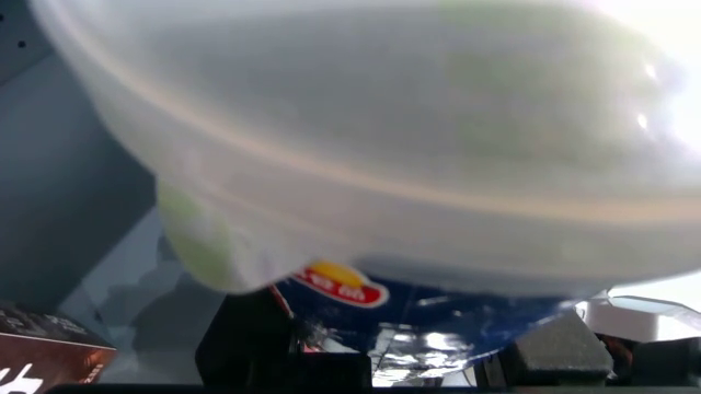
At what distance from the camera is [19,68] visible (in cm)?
28.6

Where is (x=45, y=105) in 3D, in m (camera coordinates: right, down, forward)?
(-0.232, -0.072, 0.276)

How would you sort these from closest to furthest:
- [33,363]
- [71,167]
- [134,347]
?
[33,363] → [134,347] → [71,167]

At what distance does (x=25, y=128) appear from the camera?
0.872 ft

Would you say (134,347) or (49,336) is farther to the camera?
(134,347)

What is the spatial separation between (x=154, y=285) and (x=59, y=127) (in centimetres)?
14.7

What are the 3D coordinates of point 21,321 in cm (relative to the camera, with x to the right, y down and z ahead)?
(-14.2, 5.3, 15.7)

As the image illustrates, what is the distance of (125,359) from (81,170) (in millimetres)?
138

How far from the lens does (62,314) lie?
215 millimetres

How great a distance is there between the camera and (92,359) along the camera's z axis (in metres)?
0.194

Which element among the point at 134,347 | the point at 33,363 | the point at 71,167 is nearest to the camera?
the point at 33,363

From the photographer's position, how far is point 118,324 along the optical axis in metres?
0.222

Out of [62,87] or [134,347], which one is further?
[62,87]

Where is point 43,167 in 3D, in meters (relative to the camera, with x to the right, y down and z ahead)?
(-0.217, -0.023, 0.256)

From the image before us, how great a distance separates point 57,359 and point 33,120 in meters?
0.196

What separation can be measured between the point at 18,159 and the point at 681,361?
0.516 meters

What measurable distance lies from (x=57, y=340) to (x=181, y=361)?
0.073 metres

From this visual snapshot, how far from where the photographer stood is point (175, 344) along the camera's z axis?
22.2 cm

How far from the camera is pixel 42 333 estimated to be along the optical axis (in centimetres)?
15.6

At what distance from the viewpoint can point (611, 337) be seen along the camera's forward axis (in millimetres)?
352

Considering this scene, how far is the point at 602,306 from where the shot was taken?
1.207ft

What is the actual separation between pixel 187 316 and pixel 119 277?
0.170 ft

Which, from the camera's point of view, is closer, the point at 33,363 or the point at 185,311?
the point at 33,363
